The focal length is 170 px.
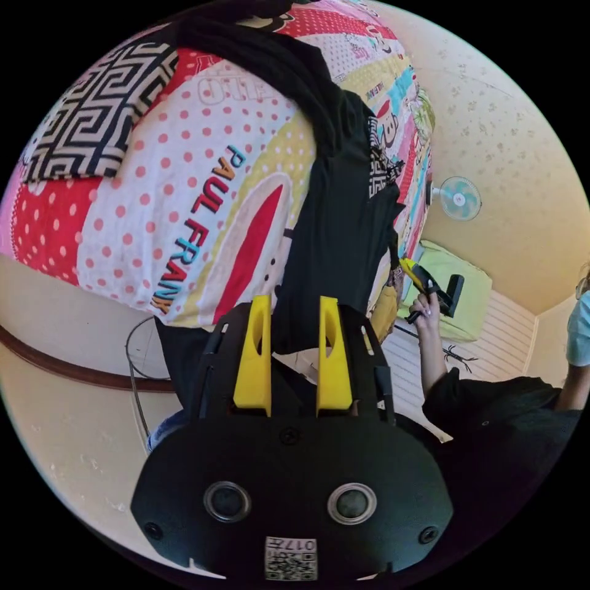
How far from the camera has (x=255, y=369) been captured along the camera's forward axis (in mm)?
73

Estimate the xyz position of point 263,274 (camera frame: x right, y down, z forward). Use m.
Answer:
(-0.034, -0.027, 0.175)

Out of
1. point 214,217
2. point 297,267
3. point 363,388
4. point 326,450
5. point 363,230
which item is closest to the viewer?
point 326,450

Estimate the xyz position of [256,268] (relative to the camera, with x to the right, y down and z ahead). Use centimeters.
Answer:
(-4.0, -3.2, 16.5)

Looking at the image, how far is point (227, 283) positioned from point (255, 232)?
0.174ft

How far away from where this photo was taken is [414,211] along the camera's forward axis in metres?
0.707

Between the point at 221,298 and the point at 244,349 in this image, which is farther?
the point at 221,298

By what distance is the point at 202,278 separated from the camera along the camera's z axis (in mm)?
130

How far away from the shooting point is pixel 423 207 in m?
0.859

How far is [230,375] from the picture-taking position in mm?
70

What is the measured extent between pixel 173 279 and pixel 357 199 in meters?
0.304

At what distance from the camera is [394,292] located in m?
0.681

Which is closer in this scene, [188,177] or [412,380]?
[188,177]

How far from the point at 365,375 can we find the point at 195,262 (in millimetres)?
135

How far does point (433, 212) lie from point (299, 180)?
179.7 cm

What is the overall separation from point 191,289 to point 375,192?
383 mm

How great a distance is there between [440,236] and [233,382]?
2.196m

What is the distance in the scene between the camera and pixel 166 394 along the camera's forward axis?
651 millimetres

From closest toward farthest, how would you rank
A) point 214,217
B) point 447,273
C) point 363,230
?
point 214,217 < point 363,230 < point 447,273

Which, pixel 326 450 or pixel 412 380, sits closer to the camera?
pixel 326 450

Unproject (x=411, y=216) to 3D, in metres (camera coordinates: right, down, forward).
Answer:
(0.553, -0.409, 0.677)

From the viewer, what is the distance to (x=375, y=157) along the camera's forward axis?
250 mm

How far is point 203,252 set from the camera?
0.119 metres
